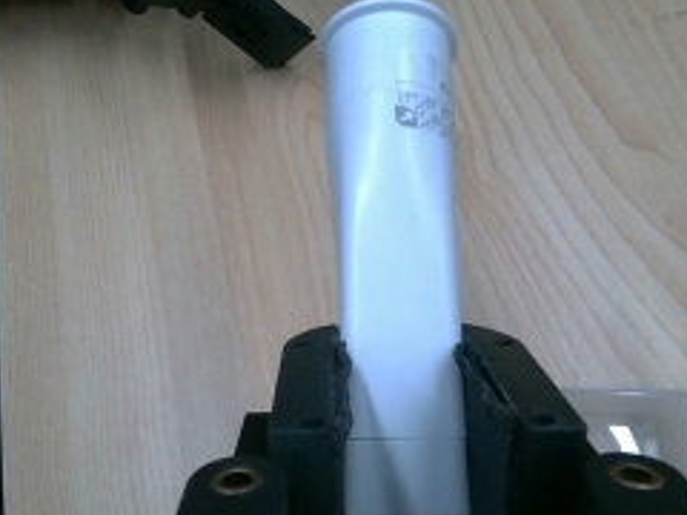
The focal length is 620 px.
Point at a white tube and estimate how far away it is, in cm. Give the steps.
Location: (390, 38)
Opposite edges: (341, 259), (453, 256)
Apparent size = √((453 - 341)² + (259 - 256)²) = 112 px
Actual size ≈ 1.6 cm
Distance from the camera = focal length · actual size / apparent size = 620 · 1.6 / 112 = 8.9 cm
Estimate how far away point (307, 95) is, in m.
0.257
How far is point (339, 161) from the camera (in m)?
0.091
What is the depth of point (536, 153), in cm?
24.4
